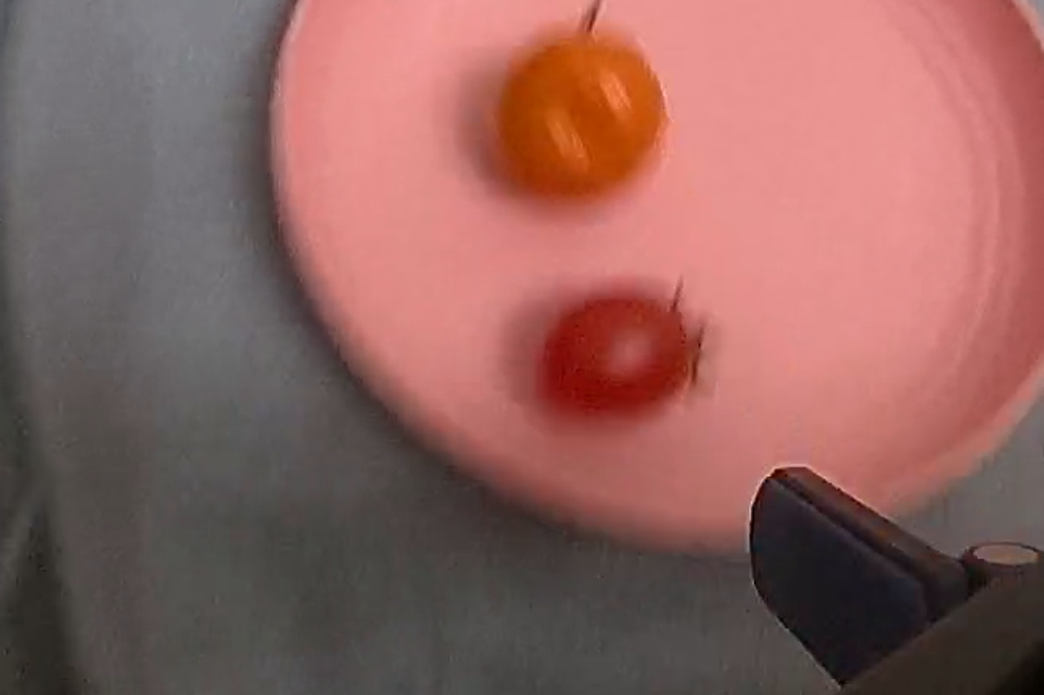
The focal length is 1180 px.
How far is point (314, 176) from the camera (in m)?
0.267
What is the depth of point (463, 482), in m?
0.249
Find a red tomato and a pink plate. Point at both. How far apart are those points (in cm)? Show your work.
Red tomato: at (623, 352), depth ~ 23.5 cm
Pink plate: at (868, 201), depth ~ 27.4 cm
Gap in the image plane ~ 7.8 cm
Depth gap = 27.4 - 23.5 = 3.9 cm
Distance = sqrt(gap in the image plane**2 + depth gap**2) = sqrt(7.8**2 + 3.9**2) = 8.7 cm
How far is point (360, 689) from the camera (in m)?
0.232
